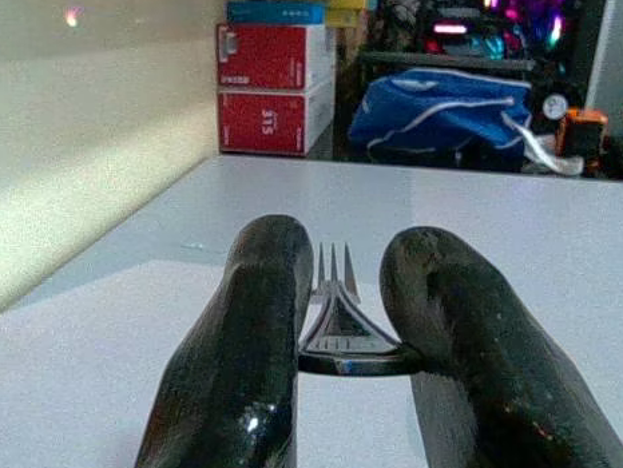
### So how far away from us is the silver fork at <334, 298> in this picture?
11 cm

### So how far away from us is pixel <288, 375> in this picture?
6 cm

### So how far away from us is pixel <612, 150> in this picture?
90 cm

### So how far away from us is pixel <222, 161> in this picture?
84 cm

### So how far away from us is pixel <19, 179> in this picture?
44 cm

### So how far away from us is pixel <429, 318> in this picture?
8 cm

